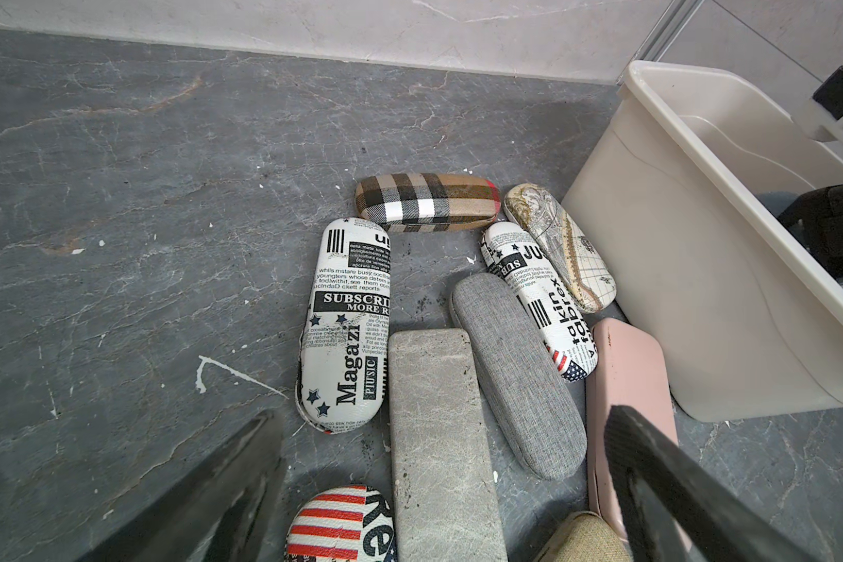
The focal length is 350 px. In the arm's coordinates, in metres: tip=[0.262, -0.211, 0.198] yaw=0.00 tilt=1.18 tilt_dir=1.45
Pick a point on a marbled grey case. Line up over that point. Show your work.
Marbled grey case: at (437, 441)
Where the gripper would land: (374, 495)
Gap right in the picture ≈ 0.038 m
Gap up in the picture ≈ 0.030 m
Picture right, in the arm's axes = (cos(yaw), sin(yaw)) = (cos(0.00), sin(0.00)) = (1.000, 0.000)
Picture up, in the arm's axes = (-sin(yaw), cos(yaw)) = (0.000, 1.000)
Move = gap right * picture right + gap up * picture up = 0.038 * (1.000, 0.000) + 0.030 * (0.000, 1.000) = (0.038, 0.030) m
Goal = tip + move = (0.262, -0.211) + (0.038, 0.030) = (0.300, -0.181) m
Distance to move = sqrt(0.038^2 + 0.030^2) = 0.048 m
Already lined up (within 0.02 m)? 0.048 >= 0.02, so no
